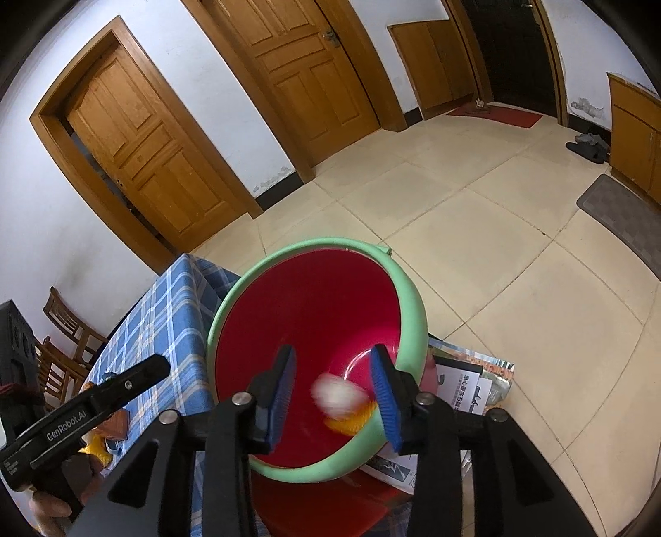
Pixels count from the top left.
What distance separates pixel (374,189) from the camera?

About 51.6 in

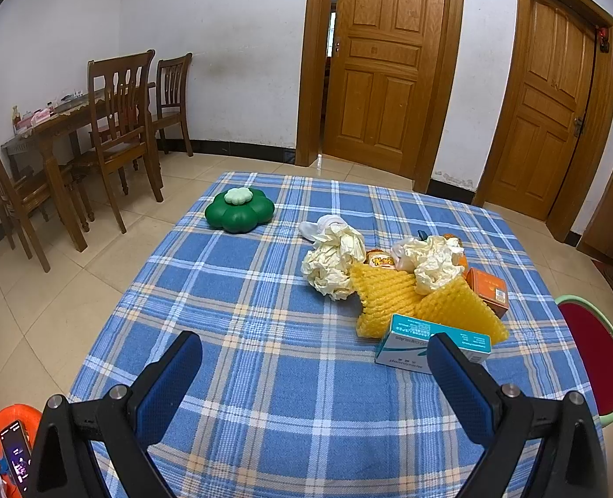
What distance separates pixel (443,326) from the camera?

About 7.3 in

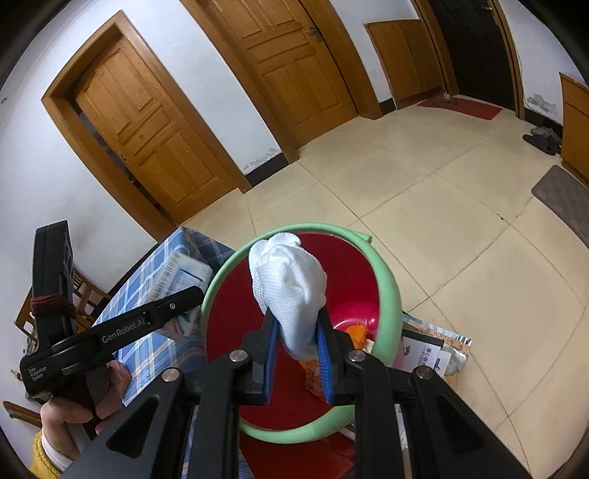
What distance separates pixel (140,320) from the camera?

About 4.6 in

